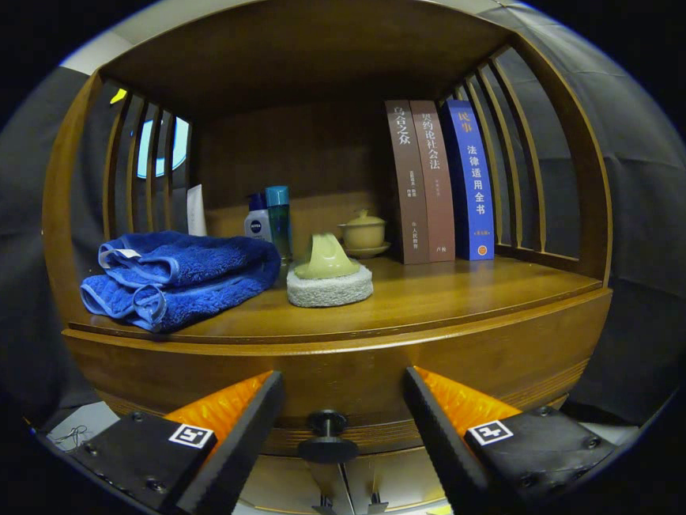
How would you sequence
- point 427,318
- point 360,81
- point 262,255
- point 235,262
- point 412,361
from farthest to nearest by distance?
point 360,81
point 262,255
point 235,262
point 427,318
point 412,361

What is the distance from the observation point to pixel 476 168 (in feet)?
0.957

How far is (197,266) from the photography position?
0.605 feet

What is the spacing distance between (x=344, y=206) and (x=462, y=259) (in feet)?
0.814

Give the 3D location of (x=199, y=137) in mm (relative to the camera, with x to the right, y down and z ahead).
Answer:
(-310, -306, 443)

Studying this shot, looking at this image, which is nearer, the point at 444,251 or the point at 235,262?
the point at 235,262

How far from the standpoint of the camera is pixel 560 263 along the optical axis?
0.701ft

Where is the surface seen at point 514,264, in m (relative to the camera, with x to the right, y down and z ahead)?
(0.211, 0.007, 0.268)

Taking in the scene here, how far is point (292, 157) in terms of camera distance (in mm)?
461

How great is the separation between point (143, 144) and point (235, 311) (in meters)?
0.372

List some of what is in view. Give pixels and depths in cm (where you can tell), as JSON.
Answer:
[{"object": "small lidded cup", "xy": [364, 232], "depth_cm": 38.7}, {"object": "yellowish handle", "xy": [326, 259], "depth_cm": 20.6}, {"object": "dark round knob", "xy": [328, 437]}, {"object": "folded blue towel", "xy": [179, 276], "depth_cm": 16.7}, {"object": "wooden countertop", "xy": [462, 291], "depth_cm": 19.4}]

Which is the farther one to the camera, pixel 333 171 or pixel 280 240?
pixel 333 171

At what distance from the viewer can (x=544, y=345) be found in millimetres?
126

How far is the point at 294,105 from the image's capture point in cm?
44.0

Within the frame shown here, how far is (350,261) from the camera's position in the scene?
0.714 ft

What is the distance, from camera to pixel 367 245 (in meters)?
0.394

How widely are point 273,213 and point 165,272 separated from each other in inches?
9.46

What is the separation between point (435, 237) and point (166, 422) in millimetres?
341
